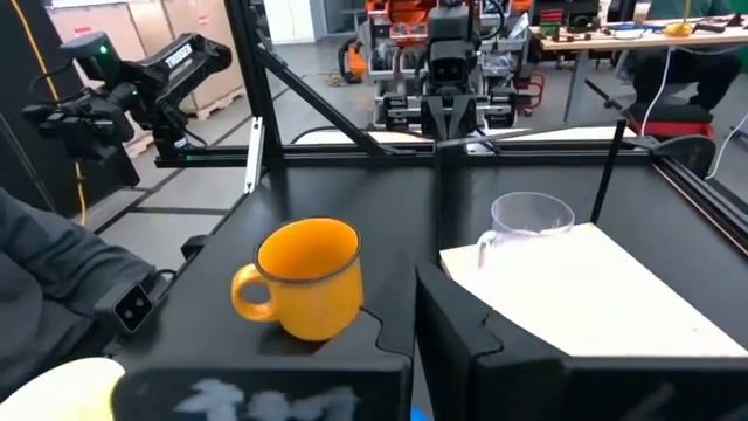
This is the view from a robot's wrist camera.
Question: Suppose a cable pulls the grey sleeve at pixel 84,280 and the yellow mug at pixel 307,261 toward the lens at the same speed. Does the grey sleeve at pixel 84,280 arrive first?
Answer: no

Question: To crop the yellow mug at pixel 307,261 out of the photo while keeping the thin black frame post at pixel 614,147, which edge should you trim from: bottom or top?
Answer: bottom

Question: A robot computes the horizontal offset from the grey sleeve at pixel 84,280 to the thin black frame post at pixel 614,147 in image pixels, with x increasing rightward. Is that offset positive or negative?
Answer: positive

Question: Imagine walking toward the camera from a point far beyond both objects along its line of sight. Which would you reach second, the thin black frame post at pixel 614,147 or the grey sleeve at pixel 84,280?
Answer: the thin black frame post

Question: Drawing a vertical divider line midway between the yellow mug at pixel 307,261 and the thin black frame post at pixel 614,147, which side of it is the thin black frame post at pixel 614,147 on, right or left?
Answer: right

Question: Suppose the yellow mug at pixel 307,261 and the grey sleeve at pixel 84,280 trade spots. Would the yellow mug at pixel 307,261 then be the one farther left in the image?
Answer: yes

